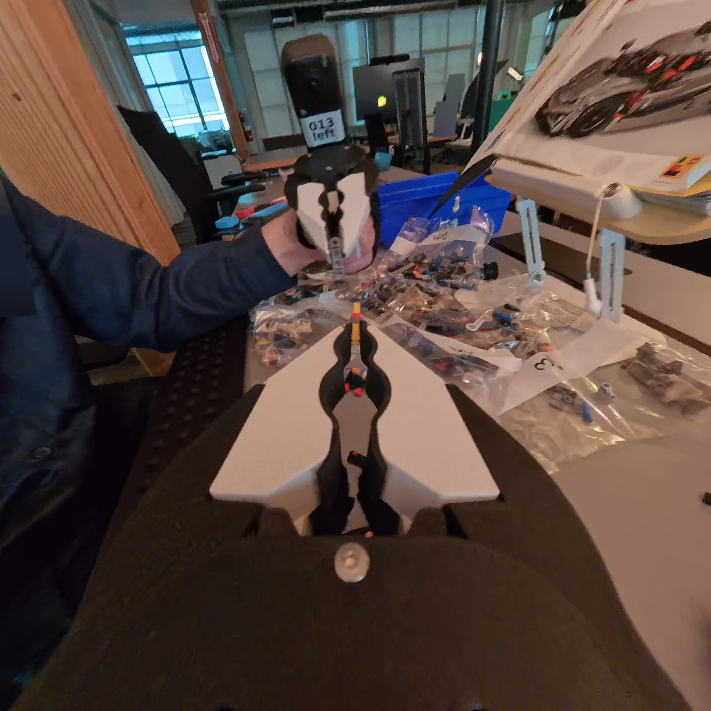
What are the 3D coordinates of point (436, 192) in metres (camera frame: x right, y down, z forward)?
(0.215, -0.433, 0.791)

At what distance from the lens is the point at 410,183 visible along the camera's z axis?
2.525 ft

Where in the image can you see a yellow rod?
(356, 321)

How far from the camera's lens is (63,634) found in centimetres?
27.5

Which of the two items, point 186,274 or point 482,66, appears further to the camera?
point 482,66

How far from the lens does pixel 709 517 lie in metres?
0.207

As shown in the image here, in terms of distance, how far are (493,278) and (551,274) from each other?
10.7 centimetres

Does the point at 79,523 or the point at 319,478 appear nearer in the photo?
the point at 319,478

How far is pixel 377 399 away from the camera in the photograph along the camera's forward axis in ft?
0.341

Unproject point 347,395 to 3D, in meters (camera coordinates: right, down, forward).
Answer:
(-0.009, 0.046, 0.338)

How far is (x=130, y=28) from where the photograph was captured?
420.0cm

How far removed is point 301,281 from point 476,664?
1.828 feet

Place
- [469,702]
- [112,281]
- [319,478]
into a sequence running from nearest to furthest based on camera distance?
[469,702] < [319,478] < [112,281]

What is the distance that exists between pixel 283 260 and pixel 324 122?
0.160 meters

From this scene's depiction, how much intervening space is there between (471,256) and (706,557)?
425 mm

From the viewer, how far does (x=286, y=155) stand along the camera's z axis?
215.1 centimetres

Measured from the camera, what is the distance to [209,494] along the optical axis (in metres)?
0.063

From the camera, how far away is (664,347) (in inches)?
11.33
